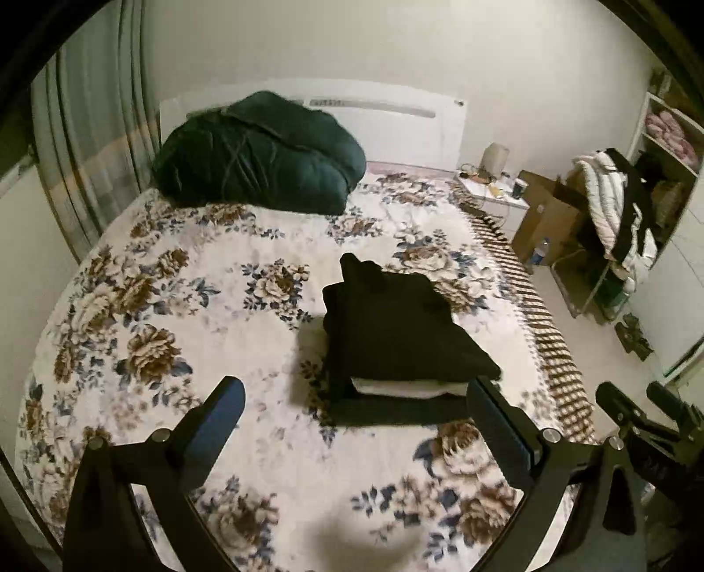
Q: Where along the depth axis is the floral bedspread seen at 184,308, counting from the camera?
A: 60.6 centimetres.
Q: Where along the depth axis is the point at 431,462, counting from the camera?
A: 42.9 centimetres.
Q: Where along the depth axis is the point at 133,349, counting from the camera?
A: 50.1 centimetres.
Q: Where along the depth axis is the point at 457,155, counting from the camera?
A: 150.7 centimetres.
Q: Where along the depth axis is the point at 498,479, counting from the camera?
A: 39.6 centimetres.
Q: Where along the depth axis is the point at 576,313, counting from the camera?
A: 159.5 centimetres.
